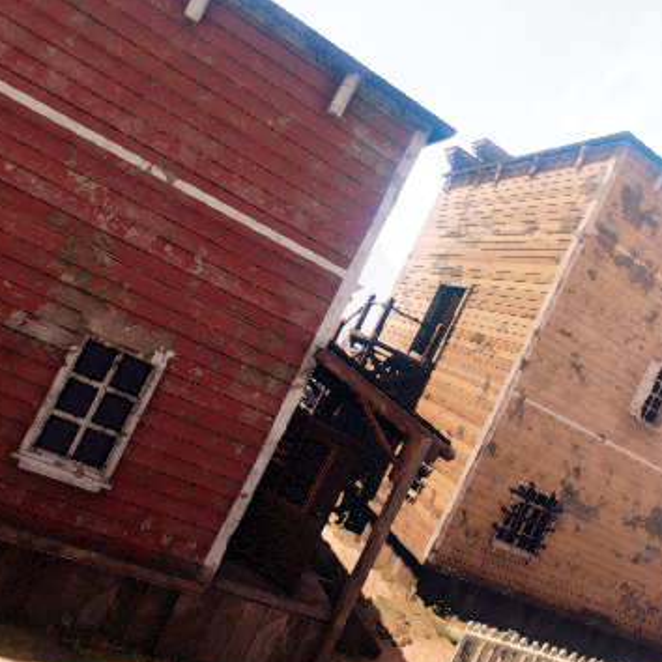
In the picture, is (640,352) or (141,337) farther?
(640,352)

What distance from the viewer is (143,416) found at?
21.8 feet

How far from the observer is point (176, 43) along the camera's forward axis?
625 cm

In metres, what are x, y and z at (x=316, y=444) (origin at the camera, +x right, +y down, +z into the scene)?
(-0.23, 1.96, 10.48)

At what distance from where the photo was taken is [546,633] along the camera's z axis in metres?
14.3

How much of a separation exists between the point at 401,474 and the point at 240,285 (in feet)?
10.2

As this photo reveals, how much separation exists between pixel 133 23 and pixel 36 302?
3.01m

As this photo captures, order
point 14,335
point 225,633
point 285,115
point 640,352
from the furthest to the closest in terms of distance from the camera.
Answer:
point 640,352 > point 225,633 > point 285,115 > point 14,335

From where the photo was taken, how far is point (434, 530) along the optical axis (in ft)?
42.4

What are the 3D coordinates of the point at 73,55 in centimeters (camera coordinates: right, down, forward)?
(-254, -274, 598)

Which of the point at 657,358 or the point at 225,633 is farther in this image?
the point at 657,358

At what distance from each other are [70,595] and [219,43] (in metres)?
6.26

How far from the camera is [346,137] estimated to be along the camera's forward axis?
22.8 ft

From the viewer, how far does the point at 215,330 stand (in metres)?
6.78

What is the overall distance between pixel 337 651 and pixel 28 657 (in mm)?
4728

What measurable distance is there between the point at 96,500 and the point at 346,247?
3988 millimetres

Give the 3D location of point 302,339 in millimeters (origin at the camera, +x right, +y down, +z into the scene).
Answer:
(-335, 91, 7118)

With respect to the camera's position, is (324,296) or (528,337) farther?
(528,337)

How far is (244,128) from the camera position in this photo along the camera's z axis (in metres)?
6.57

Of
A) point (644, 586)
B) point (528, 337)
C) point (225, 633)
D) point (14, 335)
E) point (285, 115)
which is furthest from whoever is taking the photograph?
point (644, 586)

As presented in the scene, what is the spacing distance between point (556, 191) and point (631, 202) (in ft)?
5.91

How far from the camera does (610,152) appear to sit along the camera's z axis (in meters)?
13.3

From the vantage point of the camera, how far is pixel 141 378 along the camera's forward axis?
1405cm
